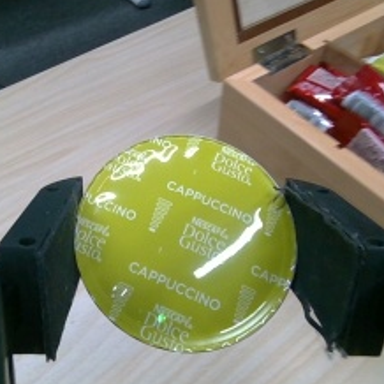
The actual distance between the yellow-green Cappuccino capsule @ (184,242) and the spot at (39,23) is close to 1.815 meters.
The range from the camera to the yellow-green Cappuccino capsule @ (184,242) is 0.078 meters.
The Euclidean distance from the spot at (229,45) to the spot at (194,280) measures 0.192 meters.
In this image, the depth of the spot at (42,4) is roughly 1.697 meters.
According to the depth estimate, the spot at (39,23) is 1.592 meters from the camera.
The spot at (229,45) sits 0.234 meters from the camera.
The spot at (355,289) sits 0.072 meters from the camera.
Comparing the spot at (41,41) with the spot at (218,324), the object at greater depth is the spot at (41,41).
